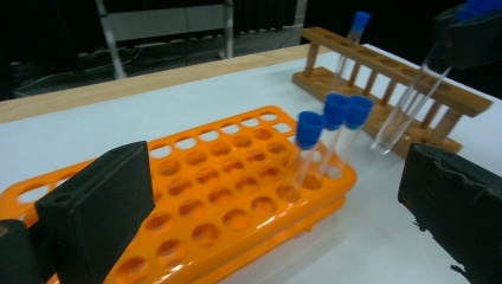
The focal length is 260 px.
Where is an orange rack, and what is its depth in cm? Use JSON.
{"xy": [220, 220], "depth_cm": 17.1}
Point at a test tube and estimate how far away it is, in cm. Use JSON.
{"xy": [310, 124], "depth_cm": 14.9}
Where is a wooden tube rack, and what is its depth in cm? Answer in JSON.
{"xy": [464, 103], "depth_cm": 23.8}
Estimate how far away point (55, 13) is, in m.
1.23
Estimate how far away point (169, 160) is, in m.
0.21
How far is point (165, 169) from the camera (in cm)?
20.8
